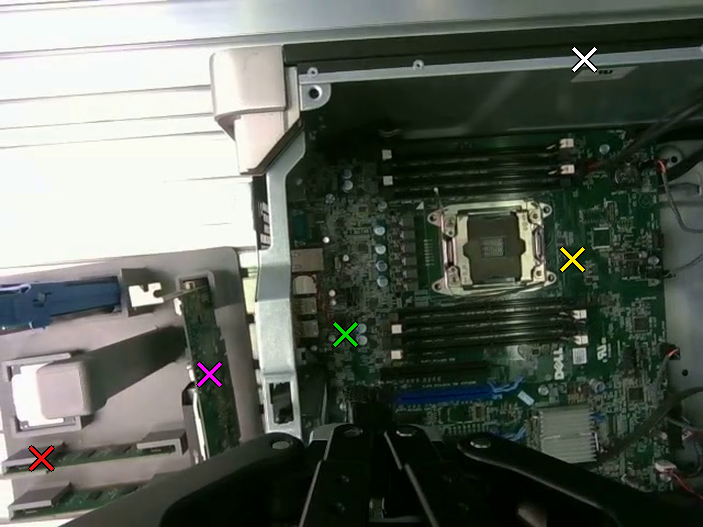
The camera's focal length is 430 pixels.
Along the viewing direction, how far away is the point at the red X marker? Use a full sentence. Seen from the camera, the point at the red X marker lies at a depth of 34.3 cm.
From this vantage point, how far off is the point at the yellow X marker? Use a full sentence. The scene depth at the point at the yellow X marker is 35.5 cm.
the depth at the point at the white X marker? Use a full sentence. Judging by eye, the point at the white X marker is 20.6 cm from the camera.
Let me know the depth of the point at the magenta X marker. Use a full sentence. From the lens, the point at the magenta X marker is about 30.9 cm away.
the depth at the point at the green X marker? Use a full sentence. The estimated depth of the point at the green X marker from the camera is 35.4 cm.
